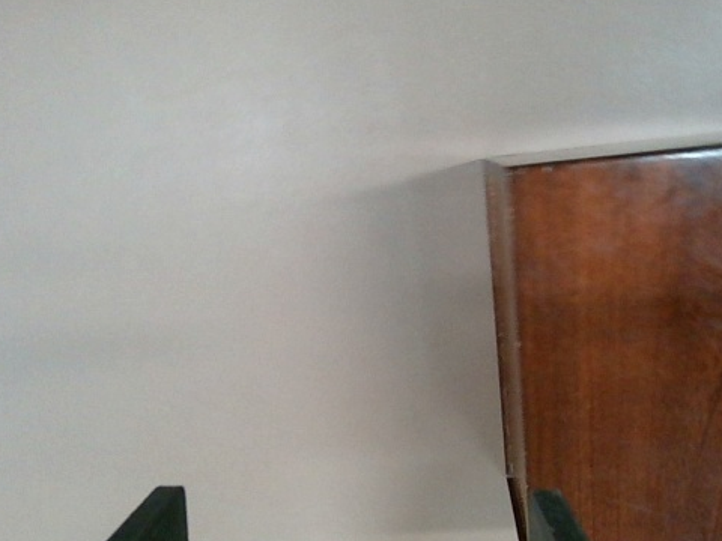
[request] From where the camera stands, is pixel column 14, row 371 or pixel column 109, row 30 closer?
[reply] Pixel column 109, row 30.
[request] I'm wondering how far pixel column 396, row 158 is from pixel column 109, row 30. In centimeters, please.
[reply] Roughly 30.2 centimetres.
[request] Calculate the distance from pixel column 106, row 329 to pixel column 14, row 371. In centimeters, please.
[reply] Roughly 12.8 centimetres.
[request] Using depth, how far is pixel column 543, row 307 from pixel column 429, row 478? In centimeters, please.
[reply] Roughly 34.3 centimetres.
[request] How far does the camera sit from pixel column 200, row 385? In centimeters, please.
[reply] Roughly 64.9 centimetres.
